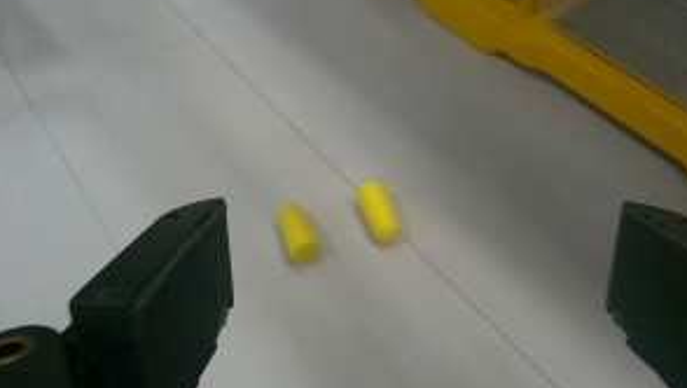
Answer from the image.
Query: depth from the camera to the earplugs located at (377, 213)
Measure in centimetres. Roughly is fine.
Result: About 20 centimetres.
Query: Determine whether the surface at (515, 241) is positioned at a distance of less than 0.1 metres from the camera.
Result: Nope.
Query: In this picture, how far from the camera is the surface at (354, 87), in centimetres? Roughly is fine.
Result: I'd say 26 centimetres.
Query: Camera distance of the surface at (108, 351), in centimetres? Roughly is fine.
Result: About 7 centimetres.
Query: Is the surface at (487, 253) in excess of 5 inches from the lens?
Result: Yep.
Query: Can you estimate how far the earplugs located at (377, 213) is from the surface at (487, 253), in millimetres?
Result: Close to 46 millimetres.
